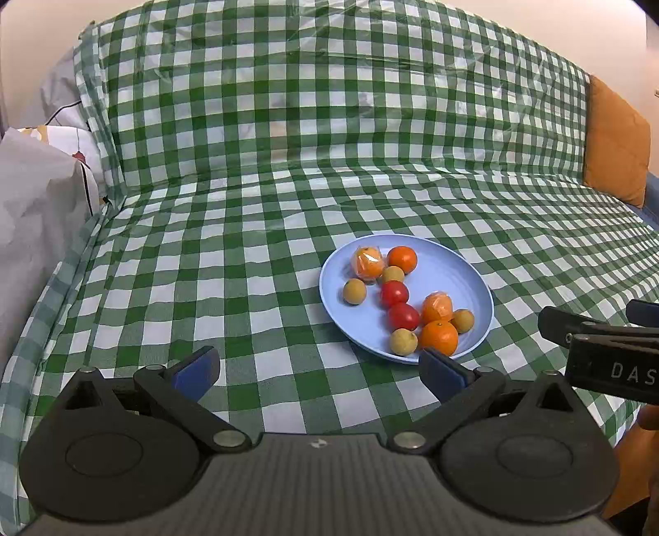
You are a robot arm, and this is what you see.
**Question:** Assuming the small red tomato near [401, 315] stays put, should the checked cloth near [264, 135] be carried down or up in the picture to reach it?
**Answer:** down

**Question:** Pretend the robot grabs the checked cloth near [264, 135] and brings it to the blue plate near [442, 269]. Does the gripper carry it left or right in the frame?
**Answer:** right

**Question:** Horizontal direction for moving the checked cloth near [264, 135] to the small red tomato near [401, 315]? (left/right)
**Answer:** right

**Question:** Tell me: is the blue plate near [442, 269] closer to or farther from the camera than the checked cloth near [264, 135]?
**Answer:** closer

